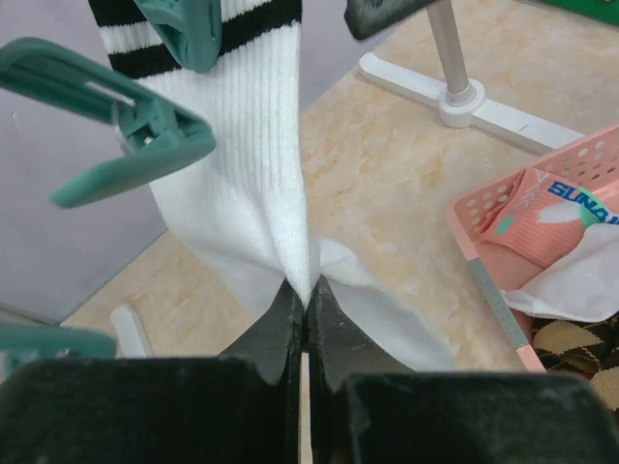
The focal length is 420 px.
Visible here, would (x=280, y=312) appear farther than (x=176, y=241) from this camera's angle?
No

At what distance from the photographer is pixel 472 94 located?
503 mm

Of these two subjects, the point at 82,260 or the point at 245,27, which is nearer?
the point at 245,27

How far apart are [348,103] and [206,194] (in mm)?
522

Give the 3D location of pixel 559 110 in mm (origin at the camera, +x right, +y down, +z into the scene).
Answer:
(288, -140, 479)

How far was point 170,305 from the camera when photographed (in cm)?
58.2

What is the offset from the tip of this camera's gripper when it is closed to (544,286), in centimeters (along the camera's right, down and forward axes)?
(20.5, 2.8, 21.3)

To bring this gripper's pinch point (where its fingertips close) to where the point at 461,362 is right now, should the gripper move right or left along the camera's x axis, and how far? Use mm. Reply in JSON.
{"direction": "right", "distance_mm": 145}

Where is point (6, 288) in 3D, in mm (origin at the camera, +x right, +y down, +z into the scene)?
(-447, 83, 606)

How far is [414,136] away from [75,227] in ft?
1.636

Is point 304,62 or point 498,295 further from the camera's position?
point 304,62

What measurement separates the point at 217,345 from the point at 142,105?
1.467ft

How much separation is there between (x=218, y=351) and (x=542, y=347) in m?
0.353

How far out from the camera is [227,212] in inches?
5.86

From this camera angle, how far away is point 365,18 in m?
0.116

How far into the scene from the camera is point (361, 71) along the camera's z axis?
632 mm

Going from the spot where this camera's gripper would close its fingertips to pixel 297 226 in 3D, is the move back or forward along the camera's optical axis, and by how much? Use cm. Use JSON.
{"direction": "back", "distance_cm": 2.4}

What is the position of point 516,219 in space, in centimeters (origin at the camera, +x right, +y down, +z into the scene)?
(19.7, -1.2, 39.8)

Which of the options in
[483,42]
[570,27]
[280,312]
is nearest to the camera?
[280,312]

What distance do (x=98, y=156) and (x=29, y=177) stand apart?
8.8 cm

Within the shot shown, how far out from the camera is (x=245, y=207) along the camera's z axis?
0.143m

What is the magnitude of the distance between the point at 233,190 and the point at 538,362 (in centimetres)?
26.6

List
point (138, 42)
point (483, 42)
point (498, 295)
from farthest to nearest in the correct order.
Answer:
point (483, 42)
point (498, 295)
point (138, 42)

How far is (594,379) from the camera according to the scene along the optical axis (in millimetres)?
282

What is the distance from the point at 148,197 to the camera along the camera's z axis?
25.14 inches

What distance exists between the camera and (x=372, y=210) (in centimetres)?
52.0

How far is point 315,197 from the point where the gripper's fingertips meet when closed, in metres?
0.425
